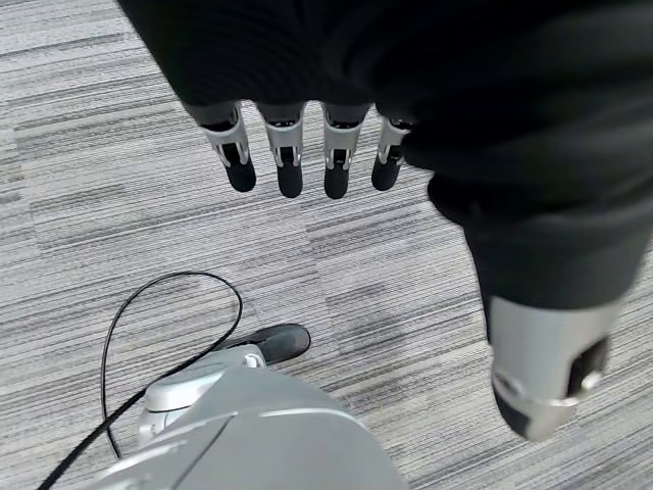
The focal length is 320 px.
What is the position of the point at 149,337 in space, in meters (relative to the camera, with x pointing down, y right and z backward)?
(0.129, -0.321, -0.562)

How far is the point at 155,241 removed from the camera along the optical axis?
576 mm

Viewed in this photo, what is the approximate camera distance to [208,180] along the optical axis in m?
0.597

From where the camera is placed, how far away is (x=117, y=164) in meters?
0.578

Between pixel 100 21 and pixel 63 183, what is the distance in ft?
1.030

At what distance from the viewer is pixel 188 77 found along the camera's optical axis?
7.8cm

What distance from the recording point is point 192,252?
1.911 feet

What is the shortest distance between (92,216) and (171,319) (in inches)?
8.95

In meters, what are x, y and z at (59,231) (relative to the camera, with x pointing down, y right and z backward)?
(-0.057, -0.475, -0.557)

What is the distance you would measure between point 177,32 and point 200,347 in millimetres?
581

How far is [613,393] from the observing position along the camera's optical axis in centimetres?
69.2

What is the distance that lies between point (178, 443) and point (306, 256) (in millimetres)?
458

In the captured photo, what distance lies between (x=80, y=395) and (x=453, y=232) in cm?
74.4

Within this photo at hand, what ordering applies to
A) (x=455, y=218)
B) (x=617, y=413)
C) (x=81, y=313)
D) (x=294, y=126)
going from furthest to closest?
(x=617, y=413), (x=81, y=313), (x=294, y=126), (x=455, y=218)

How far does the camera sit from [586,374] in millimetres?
68

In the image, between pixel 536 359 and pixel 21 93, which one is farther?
pixel 21 93

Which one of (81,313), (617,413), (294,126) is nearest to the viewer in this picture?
(294,126)

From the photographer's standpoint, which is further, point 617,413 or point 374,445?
point 617,413

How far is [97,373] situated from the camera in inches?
21.62

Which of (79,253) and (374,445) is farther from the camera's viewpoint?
(79,253)

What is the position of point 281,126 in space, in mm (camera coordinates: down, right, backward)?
(-66, -25, -154)

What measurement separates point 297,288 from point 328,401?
0.400 metres

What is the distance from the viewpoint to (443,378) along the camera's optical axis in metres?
0.634
